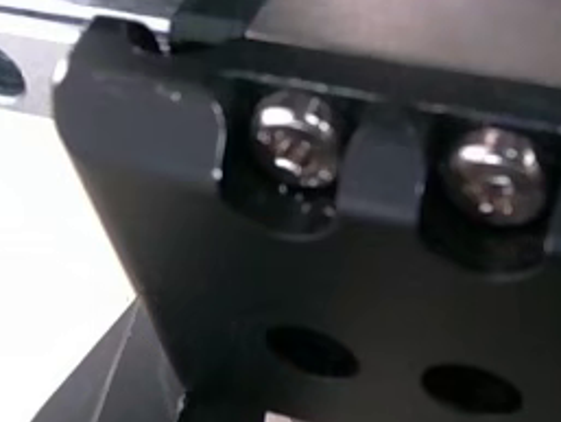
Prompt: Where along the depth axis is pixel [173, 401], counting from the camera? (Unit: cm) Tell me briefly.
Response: The depth is 6.8 cm.

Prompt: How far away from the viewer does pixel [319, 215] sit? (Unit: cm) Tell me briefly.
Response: Close to 5.3 cm.

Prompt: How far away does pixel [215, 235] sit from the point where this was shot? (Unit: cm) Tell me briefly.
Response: Depth: 5.4 cm.

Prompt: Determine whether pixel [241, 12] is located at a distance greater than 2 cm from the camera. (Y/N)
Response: Y

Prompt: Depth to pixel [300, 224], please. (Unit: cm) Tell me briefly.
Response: Roughly 5.3 cm.

